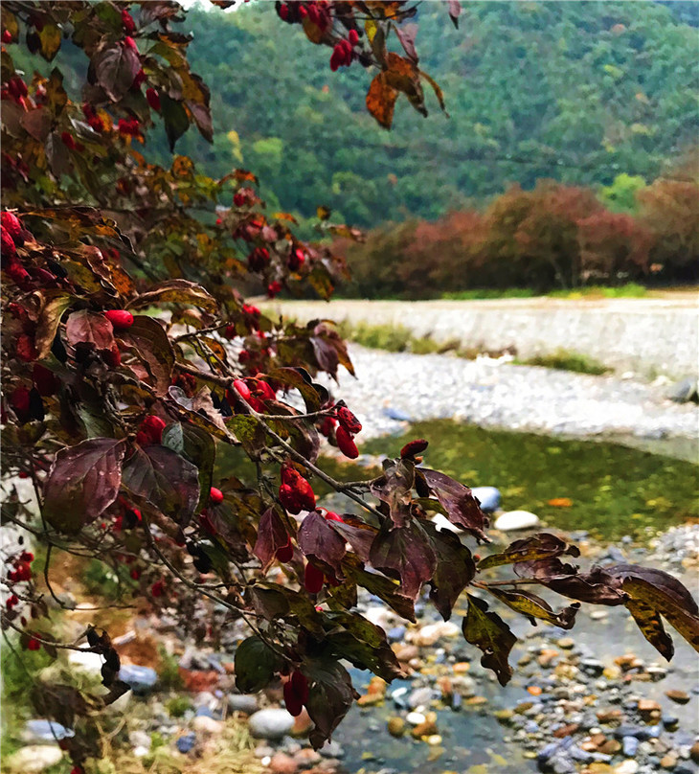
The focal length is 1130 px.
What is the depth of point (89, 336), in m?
1.752
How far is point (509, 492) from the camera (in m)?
4.863
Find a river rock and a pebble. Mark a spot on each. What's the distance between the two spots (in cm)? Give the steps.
River rock: pixel (45, 732), depth ≈ 297.2 cm
Pebble: pixel (516, 520), depth ≈ 450.3 cm
Gap across the image ≈ 151.7 cm
Depth gap = 450.3 − 297.2 = 153.1 cm
Distance = √(gap across the image² + depth gap²) = √(151.7² + 153.1²) = 215.5 cm
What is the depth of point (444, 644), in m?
3.713
